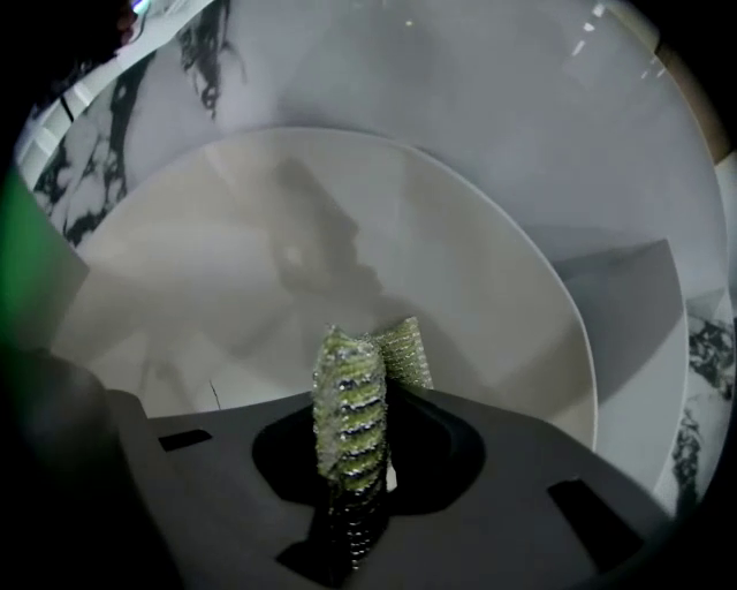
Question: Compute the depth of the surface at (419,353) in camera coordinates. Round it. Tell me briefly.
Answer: Close to 11 centimetres.

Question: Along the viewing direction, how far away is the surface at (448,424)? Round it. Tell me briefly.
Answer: 6 centimetres, roughly.

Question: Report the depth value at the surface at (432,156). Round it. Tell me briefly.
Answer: About 7 centimetres from the camera.

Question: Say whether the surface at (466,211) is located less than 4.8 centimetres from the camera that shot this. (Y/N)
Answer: N

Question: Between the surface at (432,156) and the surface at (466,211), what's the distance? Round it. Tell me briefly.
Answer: I get 3 centimetres.

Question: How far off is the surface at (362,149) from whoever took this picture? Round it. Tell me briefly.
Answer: The surface at (362,149) sits about 7 centimetres away.

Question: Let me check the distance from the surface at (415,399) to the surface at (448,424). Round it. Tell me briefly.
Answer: Straight line: 2 centimetres.

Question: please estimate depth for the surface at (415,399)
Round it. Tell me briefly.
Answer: 8 centimetres or so.

